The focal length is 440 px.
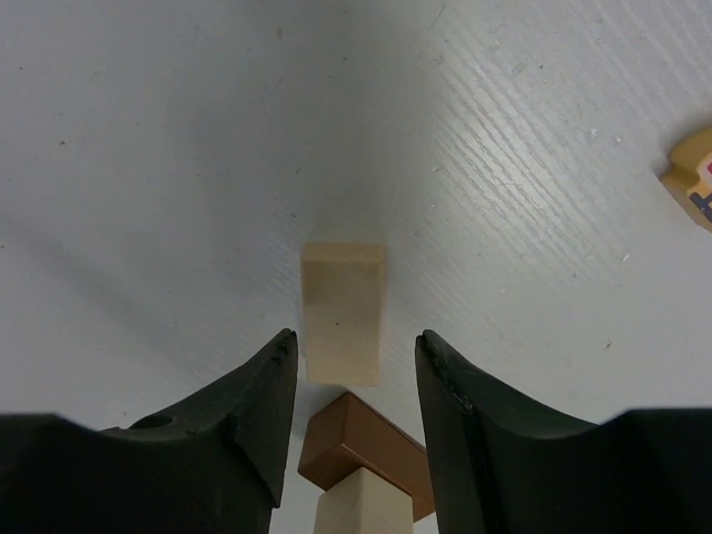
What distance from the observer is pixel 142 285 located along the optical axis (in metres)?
0.18

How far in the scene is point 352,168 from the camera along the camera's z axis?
0.15 metres

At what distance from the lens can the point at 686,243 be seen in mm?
161

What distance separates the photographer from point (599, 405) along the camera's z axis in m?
0.20

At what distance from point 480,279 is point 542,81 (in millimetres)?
73

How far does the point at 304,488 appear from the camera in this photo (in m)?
0.23

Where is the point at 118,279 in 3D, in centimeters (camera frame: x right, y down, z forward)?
(-10.0, 0.4, 17.9)

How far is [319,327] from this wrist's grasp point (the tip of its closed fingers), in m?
0.02

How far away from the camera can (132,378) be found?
0.20 meters

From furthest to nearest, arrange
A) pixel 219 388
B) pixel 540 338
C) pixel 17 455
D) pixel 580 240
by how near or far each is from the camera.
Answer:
pixel 540 338, pixel 580 240, pixel 219 388, pixel 17 455

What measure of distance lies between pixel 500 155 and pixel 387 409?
0.12 m

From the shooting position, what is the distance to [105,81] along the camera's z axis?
14.4 centimetres

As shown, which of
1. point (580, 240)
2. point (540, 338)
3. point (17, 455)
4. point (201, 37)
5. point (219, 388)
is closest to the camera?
point (17, 455)

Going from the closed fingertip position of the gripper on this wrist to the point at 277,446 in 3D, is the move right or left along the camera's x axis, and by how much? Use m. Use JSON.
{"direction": "left", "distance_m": 0.020}

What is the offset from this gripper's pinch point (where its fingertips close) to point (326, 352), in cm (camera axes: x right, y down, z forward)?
(-1.2, 0.9, 2.5)

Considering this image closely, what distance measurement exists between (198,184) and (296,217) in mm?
37

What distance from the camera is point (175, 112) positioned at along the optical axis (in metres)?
0.15

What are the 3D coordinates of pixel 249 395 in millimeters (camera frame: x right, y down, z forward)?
(-23, 26, 90)

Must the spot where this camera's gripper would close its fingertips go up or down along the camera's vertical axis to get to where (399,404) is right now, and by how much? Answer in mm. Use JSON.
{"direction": "down", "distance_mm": 39}

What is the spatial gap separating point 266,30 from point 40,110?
8.5 cm

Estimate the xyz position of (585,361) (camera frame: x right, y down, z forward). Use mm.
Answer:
(97, 39, 188)

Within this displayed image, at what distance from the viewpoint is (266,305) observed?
7.15 inches

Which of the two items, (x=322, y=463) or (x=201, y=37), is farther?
(x=322, y=463)

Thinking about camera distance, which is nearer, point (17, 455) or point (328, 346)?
point (17, 455)

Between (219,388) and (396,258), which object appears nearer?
(219,388)

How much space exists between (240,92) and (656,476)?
14.7 cm

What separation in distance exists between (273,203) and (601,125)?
116 mm
